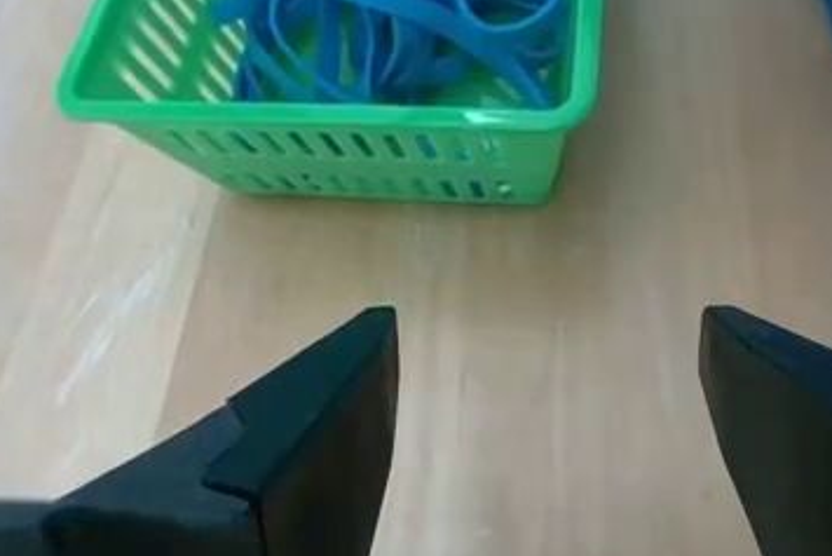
Ignoring sideways offset, the green basket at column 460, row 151 is ahead of the fingertips along the gripper's pointing direction by 6.2 centimetres.
To face the green basket head-on, the hand should translate 1.4 centimetres left and 1.4 centimetres up.
